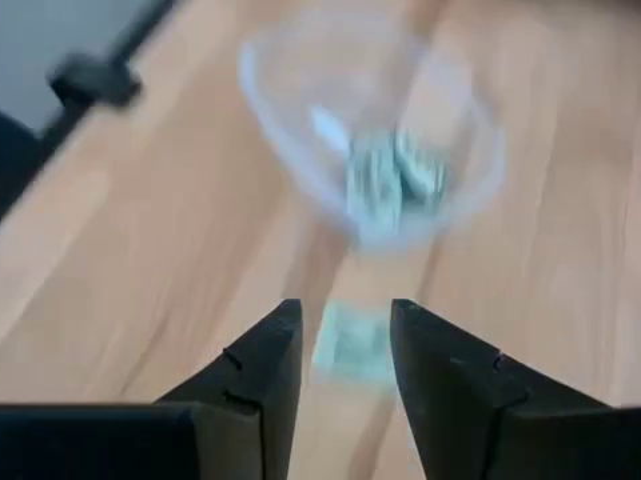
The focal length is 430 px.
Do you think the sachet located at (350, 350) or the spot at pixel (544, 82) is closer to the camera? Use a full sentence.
The nearer to the camera, of the sachet located at (350, 350) and the spot at pixel (544, 82), is the sachet located at (350, 350).

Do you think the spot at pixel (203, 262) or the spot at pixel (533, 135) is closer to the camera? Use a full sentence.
The nearer to the camera, of the spot at pixel (203, 262) and the spot at pixel (533, 135), is the spot at pixel (203, 262).

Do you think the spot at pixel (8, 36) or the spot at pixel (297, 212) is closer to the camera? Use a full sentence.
The nearer to the camera, of the spot at pixel (8, 36) and the spot at pixel (297, 212), is the spot at pixel (297, 212).

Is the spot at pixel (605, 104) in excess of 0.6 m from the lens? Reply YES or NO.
NO

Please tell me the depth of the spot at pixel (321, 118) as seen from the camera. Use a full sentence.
The spot at pixel (321, 118) is at a depth of 0.267 m.

